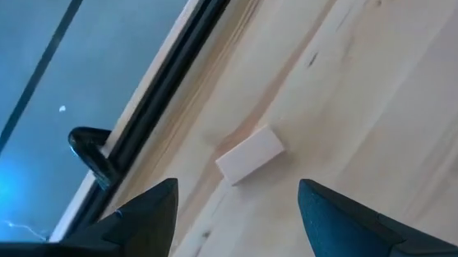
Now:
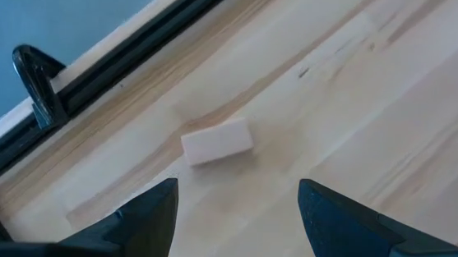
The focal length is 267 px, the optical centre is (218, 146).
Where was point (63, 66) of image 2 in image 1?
[110, 131]
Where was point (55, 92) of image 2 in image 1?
[106, 157]
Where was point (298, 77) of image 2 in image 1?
[309, 65]
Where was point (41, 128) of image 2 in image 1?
[104, 190]
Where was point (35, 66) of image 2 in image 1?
[87, 142]
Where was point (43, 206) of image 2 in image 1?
hidden
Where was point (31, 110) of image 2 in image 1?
[94, 178]
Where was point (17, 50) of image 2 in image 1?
[71, 134]
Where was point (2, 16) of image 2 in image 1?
[72, 103]
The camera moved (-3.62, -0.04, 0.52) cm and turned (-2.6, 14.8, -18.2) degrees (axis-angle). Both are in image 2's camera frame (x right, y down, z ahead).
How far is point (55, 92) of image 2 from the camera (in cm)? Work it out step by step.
Same point in image 1: (106, 157)
Lens distortion: small
Corrected for the turn = (106, 157) rotated by (2.6, -14.8, 18.2) degrees = (18, 92)
Shift in x = 18 - 55 = -37 px
Pixels from centre = 18 - 218 = -200 px
Depth = (focal length × move right - pixels from centre × move ahead) / shift = (267 × (-3.62) - (-200) × 0.52) / (-37) = (-966.54 - (-104)) / (-37) = -862.54 / (-37) = 23.3 cm
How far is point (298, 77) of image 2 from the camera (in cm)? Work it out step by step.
Same point in image 1: (309, 65)
Lens distortion: small
Corrected for the turn = (309, 65) rotated by (2.6, -14.8, 18.2) degrees = (260, 78)
Shift in x = 260 - 298 = -38 px
Pixels from centre = 260 - 218 = 42 px
Depth = (focal length × move right - pixels from centre × move ahead) / shift = (267 × (-3.62) - 42 × 0.52) / (-38) = (-966.54 - 21.84) / (-38) = -988.38 / (-38) = 26.0 cm
